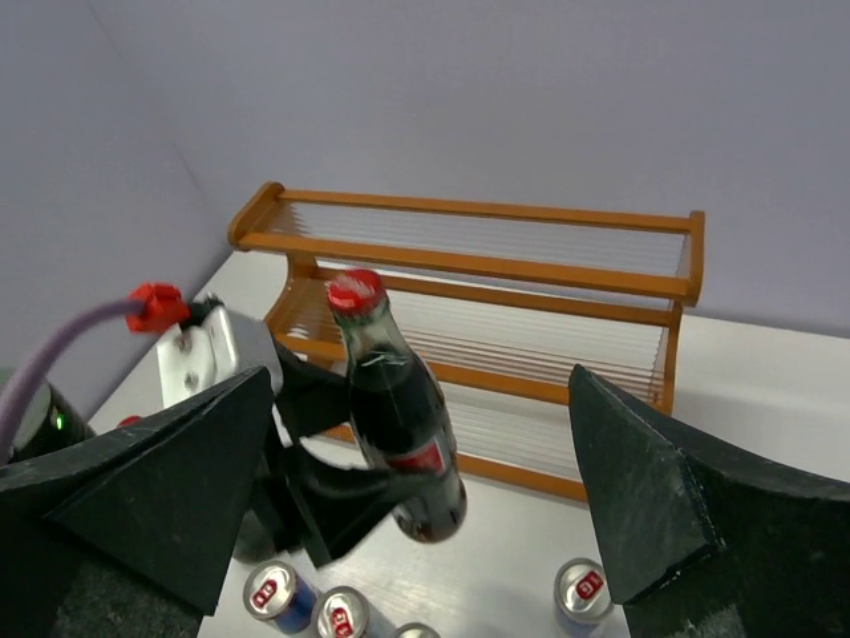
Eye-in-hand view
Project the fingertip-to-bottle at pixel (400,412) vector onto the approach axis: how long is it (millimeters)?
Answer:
62
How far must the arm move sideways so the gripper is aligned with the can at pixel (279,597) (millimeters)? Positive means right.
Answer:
-140
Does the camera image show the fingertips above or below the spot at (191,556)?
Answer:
Above
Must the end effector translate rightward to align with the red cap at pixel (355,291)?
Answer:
No
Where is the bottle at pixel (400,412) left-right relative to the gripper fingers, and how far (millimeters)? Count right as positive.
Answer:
-15
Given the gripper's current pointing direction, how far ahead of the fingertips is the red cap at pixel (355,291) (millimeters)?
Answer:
78
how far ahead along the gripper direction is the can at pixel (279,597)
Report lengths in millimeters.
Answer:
25
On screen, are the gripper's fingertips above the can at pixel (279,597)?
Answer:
Yes
